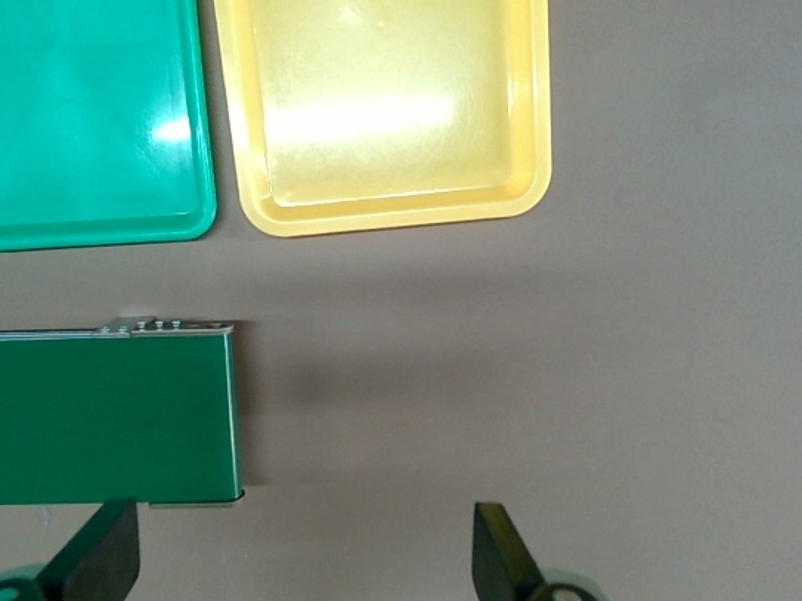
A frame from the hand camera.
Tell me the horizontal and vertical moves to align the end effector with the yellow tray at (383, 70). (in inches)
Answer: Right 1.7 inches / up 8.8 inches
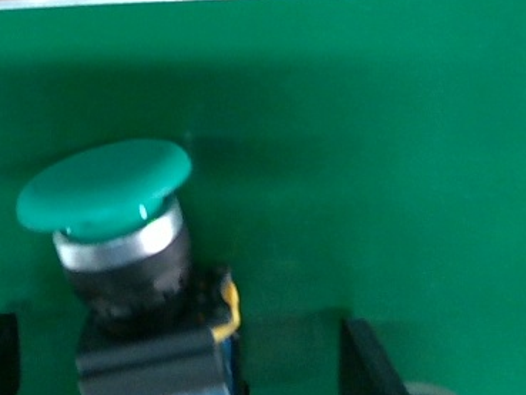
Tell me the horizontal and vertical moves to align the end effector with the green-capped push-button at (136, 315). (in inches)
Answer: Left 0.4 inches / up 0.8 inches
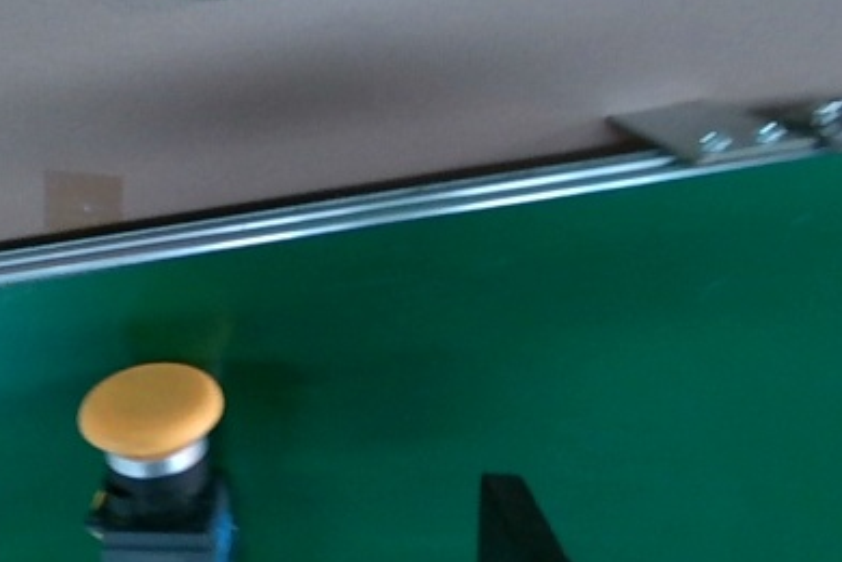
Tell me the horizontal and vertical moves to align the end effector with the button at (158, 504). (in inches)
Answer: Left 1.0 inches / down 1.2 inches
